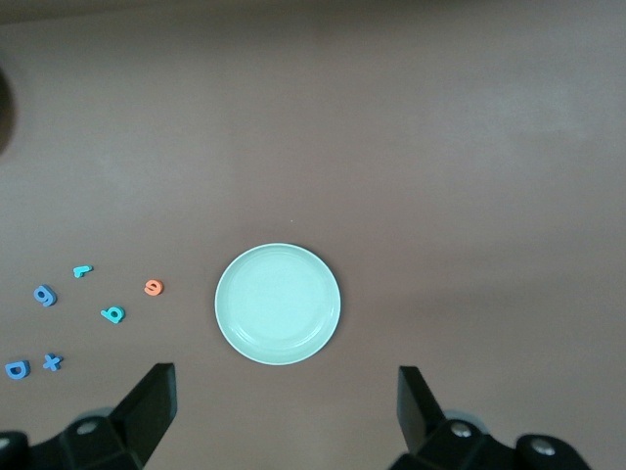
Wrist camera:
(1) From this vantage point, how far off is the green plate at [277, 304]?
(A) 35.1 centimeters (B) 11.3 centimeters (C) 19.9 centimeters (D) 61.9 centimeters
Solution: (D)
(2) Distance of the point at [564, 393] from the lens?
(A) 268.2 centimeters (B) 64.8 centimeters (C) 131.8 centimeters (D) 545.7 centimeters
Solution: (B)
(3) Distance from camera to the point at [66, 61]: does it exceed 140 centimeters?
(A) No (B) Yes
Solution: (A)
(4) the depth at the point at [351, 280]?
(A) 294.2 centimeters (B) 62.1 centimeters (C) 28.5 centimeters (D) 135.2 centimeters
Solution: (B)
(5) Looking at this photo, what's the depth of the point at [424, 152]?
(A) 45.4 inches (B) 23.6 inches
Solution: (B)
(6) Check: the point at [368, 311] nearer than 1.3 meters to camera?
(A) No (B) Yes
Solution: (B)
